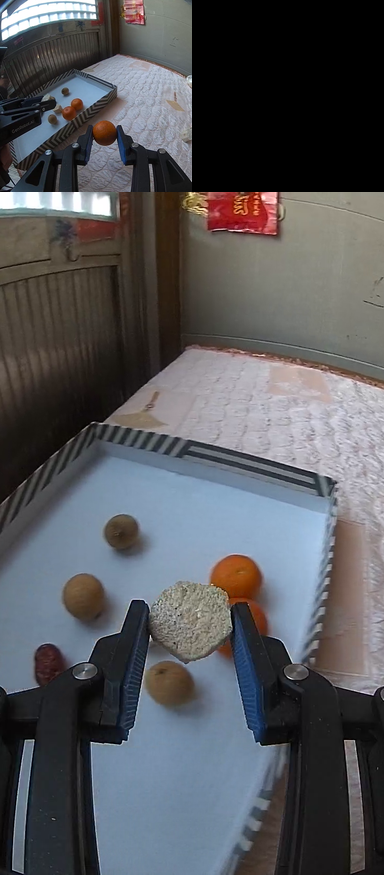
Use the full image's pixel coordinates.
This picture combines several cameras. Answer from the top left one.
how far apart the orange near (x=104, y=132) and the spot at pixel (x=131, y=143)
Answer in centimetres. around 3.4 centimetres
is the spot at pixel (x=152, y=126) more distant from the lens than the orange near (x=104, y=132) yes
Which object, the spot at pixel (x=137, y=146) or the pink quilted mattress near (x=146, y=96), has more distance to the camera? the pink quilted mattress near (x=146, y=96)
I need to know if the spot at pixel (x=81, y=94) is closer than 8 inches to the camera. no
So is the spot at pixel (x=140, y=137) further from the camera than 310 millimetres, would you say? no
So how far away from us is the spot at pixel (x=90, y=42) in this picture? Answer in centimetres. around 55.6 centimetres
